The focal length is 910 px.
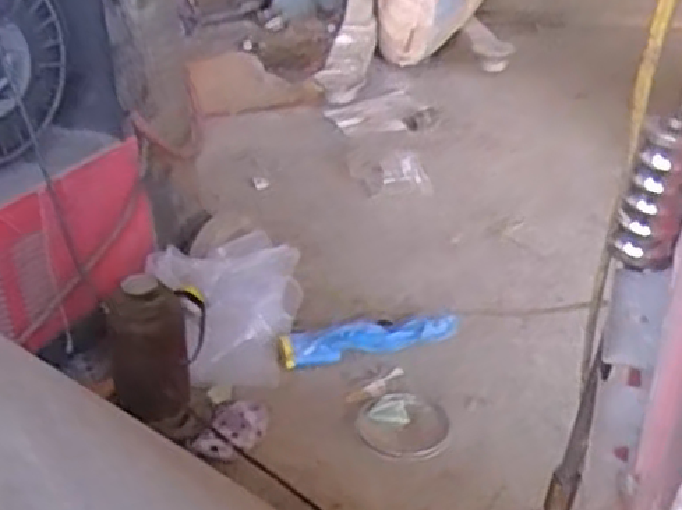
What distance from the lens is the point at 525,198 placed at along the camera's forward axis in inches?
81.20

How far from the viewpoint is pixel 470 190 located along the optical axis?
82.80 inches

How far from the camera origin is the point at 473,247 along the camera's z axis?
189.4cm

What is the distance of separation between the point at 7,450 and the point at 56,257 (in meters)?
0.806

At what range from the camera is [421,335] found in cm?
156.9

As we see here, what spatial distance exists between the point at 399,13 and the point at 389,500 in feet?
5.913

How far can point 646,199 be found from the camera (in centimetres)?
63.9

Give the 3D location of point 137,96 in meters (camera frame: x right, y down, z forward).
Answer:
(-0.333, -0.257, 1.530)

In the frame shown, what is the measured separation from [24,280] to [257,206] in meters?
0.769

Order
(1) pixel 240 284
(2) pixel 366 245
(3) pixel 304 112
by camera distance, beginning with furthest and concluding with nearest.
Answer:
(3) pixel 304 112, (2) pixel 366 245, (1) pixel 240 284

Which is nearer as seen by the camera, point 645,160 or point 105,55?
point 645,160

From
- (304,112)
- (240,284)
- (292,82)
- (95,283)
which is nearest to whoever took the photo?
(95,283)

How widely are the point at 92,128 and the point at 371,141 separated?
1004 millimetres

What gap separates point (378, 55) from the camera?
111.60 inches

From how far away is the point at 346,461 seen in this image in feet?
4.405

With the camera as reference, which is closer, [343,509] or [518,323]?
[343,509]

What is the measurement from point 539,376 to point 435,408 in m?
0.183

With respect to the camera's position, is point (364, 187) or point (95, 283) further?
point (364, 187)

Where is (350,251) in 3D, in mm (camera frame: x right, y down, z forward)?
(21, -6, 1893)

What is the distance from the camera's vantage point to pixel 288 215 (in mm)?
1997

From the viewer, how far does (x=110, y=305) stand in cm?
130.6

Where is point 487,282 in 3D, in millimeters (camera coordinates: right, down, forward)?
(289, 54, 1784)

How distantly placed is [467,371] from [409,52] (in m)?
1.469
